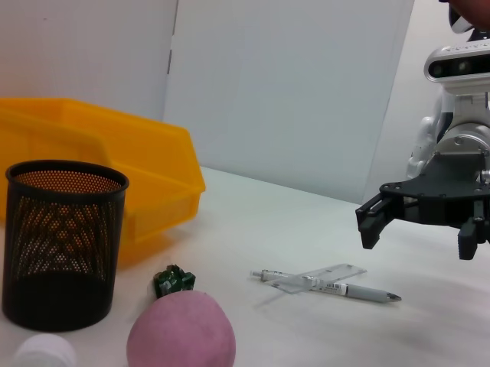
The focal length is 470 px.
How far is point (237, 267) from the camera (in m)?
0.484
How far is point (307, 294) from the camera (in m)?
0.453
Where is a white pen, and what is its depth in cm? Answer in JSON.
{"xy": [351, 290], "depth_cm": 46.2}
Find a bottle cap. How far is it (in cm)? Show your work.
Location: (44, 349)
Endpoints: (17, 350), (73, 350)
Apparent size = 73 − 17 = 56 px
Real size ≈ 2.9 cm
Distance = focal length × real size ÷ apparent size = 470 × 2.9 ÷ 56 = 24.3 cm
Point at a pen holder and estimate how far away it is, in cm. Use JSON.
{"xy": [65, 204], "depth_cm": 30.3}
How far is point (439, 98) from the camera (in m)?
2.107
